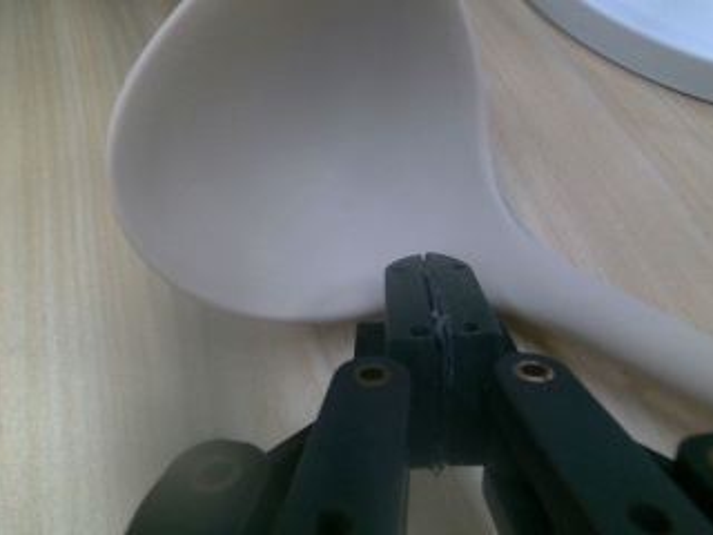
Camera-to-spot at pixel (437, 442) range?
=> 7.5 cm
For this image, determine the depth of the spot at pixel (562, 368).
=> 6.7 cm
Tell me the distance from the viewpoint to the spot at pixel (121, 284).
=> 12.5 cm
